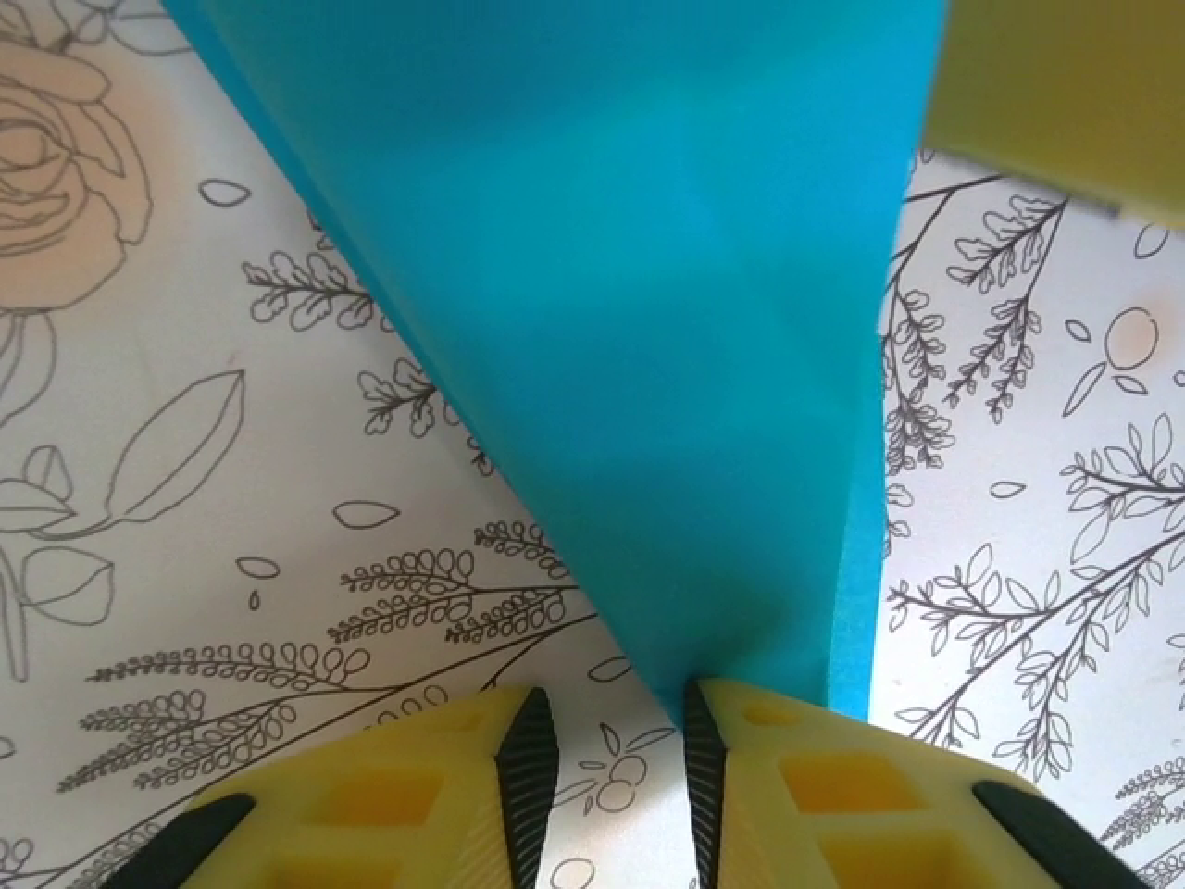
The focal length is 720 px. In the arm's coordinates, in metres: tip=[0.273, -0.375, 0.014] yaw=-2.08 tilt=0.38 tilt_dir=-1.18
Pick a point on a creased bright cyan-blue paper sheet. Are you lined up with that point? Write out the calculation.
Creased bright cyan-blue paper sheet: pixel (615, 212)
Where the gripper would land: (611, 707)
Gap right in the picture ≈ 0.000 m
Gap up in the picture ≈ 0.062 m
Picture right, in the arm's axes = (cos(yaw), sin(yaw)) = (cos(-2.08), sin(-2.08)) = (-0.487, -0.873)
Picture up, in the arm's axes = (-sin(yaw), cos(yaw)) = (0.873, -0.487)
Move = gap right · picture right + gap up · picture up = 0.000 · (-0.487, -0.873) + 0.062 · (0.873, -0.487) = (0.054, -0.030) m
Target = tip + move = (0.273, -0.375) + (0.054, -0.030) = (0.327, -0.405) m
Distance to move = √(0.054² + (-0.030)²) = 0.062 m
Lined up (within 0.02 m)? 0.062 ≥ 0.02, so no
